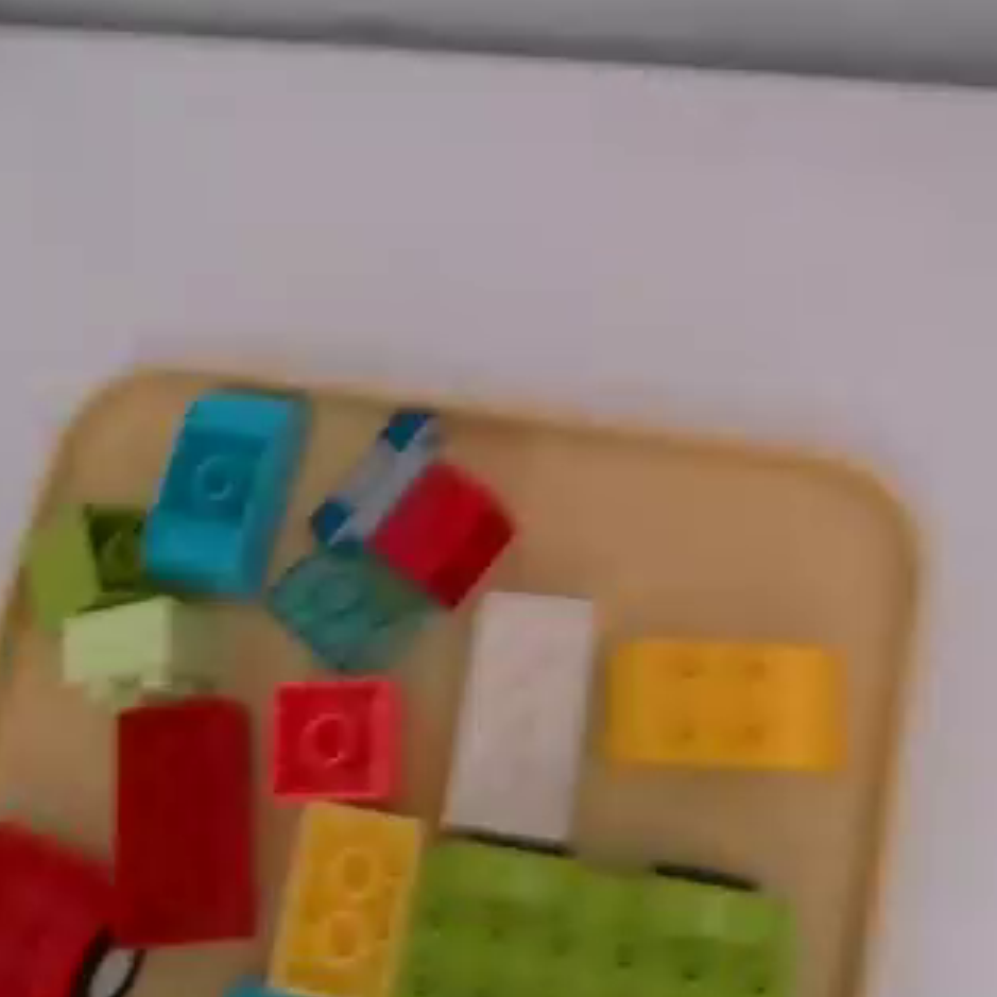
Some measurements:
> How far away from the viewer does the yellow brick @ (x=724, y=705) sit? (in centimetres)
That's 31.9 centimetres.
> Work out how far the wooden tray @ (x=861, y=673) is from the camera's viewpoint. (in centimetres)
It's 33.3 centimetres away.
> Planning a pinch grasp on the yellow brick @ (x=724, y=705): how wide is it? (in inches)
Something like 1.3 inches.
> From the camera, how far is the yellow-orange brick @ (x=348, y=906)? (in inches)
About 12.6 inches.
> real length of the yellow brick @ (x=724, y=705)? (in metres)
Around 0.063 metres long.
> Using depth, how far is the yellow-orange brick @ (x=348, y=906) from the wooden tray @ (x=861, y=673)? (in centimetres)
Somewhere around 14.8 centimetres.
